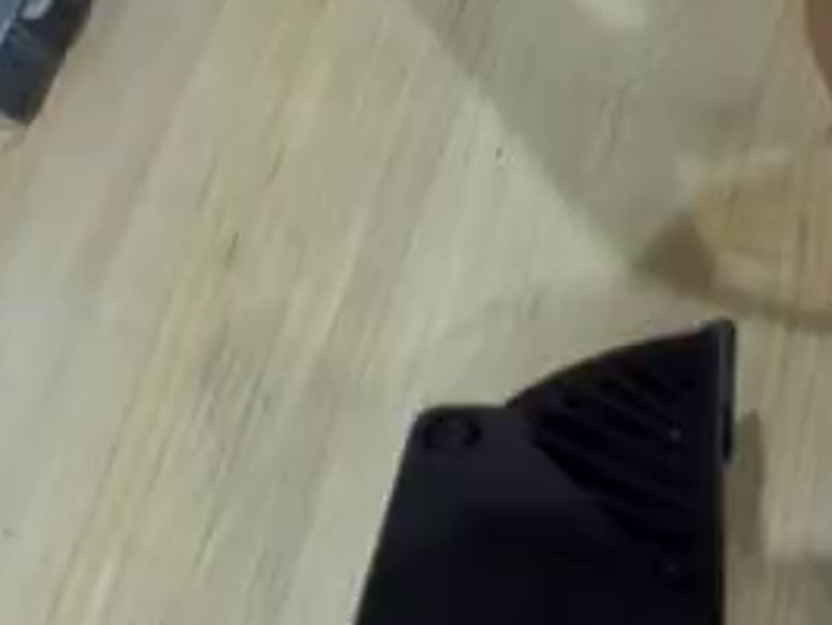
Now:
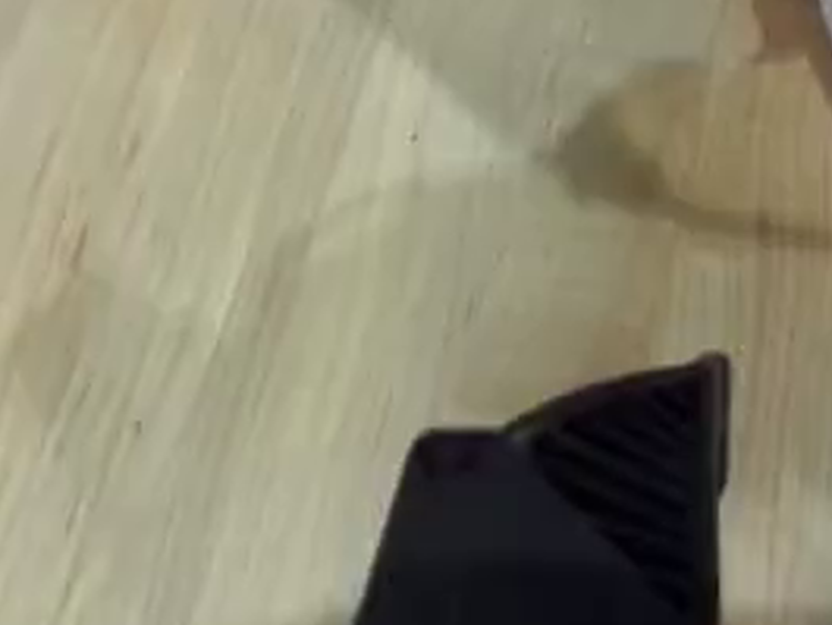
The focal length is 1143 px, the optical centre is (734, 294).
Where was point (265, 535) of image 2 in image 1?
[359, 494]
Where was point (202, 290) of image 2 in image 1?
[322, 285]
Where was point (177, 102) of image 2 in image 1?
[311, 124]
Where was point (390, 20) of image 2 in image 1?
[486, 47]
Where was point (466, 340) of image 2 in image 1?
[531, 334]
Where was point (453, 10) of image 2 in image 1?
[540, 36]
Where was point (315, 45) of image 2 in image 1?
[423, 71]
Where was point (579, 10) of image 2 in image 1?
[650, 32]
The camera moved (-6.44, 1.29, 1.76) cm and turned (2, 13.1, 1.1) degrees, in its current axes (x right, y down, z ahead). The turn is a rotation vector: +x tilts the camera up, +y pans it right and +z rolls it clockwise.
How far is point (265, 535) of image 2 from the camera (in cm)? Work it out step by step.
Match in image 1: (359, 494)
Lens distortion: small
With the camera's turn undone = (359, 494) rotated by (-2, -13.1, -1.1) degrees = (41, 571)
Shift in x = 41 - 265 = -224 px
Pixels from centre = 41 - 734 = -693 px
Depth = (focal length × move right - pixels from centre × move ahead) / shift = (1143 × (-6.44) - (-693) × 1.76) / (-224) = (-7360.92 - (-1219.68)) / (-224) = -6141.24 / (-224) = 27.4 cm
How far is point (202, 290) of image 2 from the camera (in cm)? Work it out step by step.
Match in image 1: (322, 285)
Lens distortion: small
With the camera's turn undone = (322, 285) rotated by (-2, -13.1, -1.1) degrees = (-6, 338)
Shift in x = -6 - 202 = -208 px
Pixels from centre = -6 - 734 = -740 px
Depth = (focal length × move right - pixels from centre × move ahead) / shift = (1143 × (-6.44) - (-740) × 1.76) / (-208) = (-7360.92 - (-1302.4)) / (-208) = -6058.52 / (-208) = 29.1 cm
